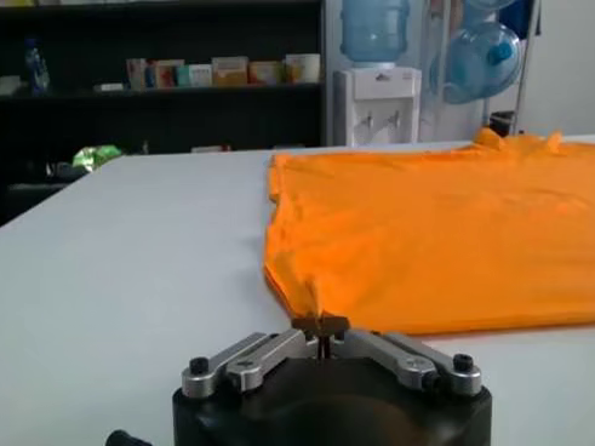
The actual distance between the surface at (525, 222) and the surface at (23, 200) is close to 196 centimetres.
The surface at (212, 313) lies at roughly 26 centimetres from the camera.
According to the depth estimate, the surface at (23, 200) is 172 centimetres from the camera.
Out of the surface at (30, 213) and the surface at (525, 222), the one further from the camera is the surface at (30, 213).
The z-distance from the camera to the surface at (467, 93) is 159 centimetres.
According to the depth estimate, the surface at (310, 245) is 33 centimetres from the camera.
